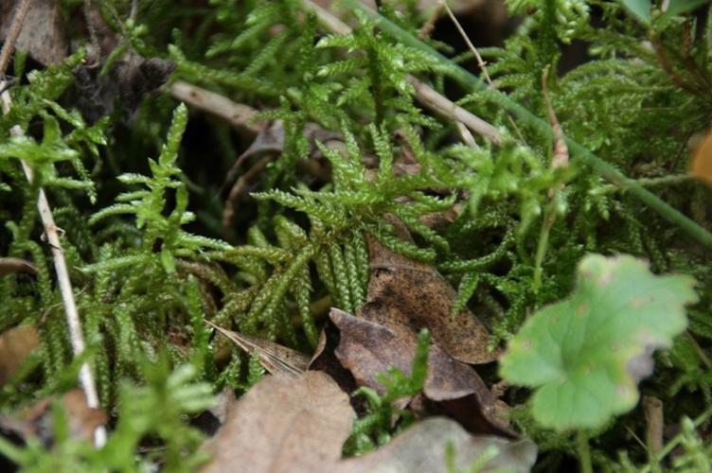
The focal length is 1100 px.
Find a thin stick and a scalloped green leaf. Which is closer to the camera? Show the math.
Thin stick: at (217, 106), depth ≈ 21.6 cm
Scalloped green leaf: at (596, 341), depth ≈ 14.3 cm
Comparison: 14.3 < 21.6
Answer: scalloped green leaf
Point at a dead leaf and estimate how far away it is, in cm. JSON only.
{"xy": [439, 380], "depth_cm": 16.5}
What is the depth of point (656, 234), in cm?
18.7
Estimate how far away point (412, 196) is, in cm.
17.8
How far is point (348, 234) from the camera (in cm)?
18.4
